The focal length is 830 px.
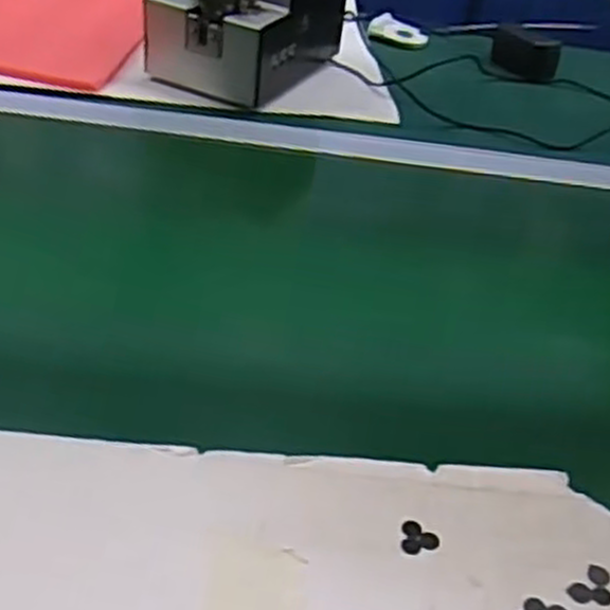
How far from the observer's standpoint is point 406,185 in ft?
3.952

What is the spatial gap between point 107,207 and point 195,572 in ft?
3.057

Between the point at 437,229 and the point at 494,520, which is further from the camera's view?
the point at 437,229

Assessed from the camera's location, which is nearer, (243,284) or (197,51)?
(197,51)

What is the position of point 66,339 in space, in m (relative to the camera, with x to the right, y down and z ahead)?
(-0.357, 0.052, 1.230)

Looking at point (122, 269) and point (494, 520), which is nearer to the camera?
point (494, 520)

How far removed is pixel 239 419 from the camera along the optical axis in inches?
48.08

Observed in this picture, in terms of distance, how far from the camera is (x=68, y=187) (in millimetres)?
1218

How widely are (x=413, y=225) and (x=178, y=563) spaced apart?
900 mm

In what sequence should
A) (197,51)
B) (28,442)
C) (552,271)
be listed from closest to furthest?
1. (28,442)
2. (197,51)
3. (552,271)

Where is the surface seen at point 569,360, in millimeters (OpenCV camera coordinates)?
(362, 77, 1139)

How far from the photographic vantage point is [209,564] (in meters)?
0.372

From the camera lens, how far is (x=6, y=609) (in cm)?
34.3

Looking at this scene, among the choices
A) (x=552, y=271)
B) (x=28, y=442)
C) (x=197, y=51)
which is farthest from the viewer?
(x=552, y=271)

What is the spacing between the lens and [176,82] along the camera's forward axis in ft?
2.591

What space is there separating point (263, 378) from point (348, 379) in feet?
0.417

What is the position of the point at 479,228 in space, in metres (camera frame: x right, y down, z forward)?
(0.251, -0.110, 1.197)

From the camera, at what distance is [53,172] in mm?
1212

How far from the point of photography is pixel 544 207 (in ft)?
3.827

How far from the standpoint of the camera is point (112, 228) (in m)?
1.232

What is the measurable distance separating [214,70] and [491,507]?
0.501 meters

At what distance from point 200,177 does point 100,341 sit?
0.288 metres

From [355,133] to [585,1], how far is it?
543 millimetres
